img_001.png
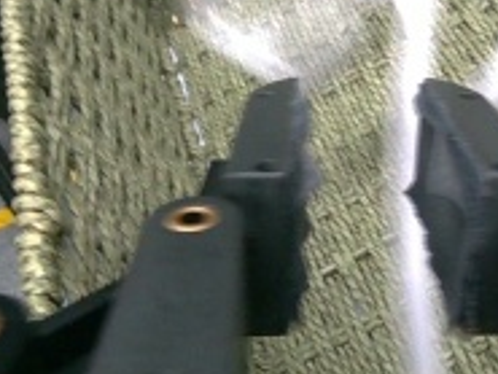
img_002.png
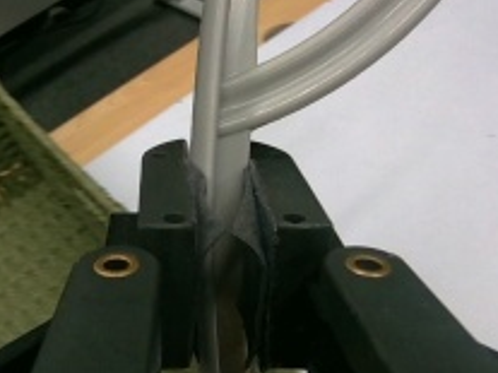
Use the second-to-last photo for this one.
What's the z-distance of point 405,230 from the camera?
about 0.217 m
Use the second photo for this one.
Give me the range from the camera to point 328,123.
about 0.442 m
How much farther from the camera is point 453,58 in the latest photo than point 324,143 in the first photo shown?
0.227 m
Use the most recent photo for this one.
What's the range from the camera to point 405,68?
about 0.475 m
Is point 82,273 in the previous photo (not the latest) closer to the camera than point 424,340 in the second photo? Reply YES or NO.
NO
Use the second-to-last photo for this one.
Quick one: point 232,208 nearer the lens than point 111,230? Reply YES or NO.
YES
